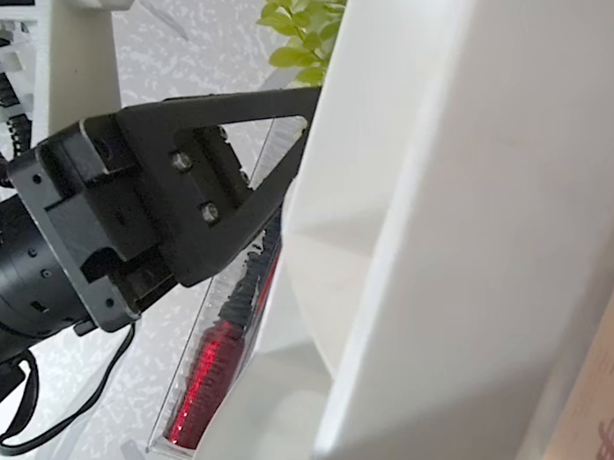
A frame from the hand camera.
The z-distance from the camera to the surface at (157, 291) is 246 mm.
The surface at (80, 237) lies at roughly 227 mm from the camera.
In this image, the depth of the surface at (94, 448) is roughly 757 mm.
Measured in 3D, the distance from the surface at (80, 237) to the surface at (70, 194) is 14 mm.
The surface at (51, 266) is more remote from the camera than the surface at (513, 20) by 194 mm.
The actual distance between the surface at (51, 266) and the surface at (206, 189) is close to 64 mm.
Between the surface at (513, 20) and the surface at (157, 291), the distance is 201 mm.
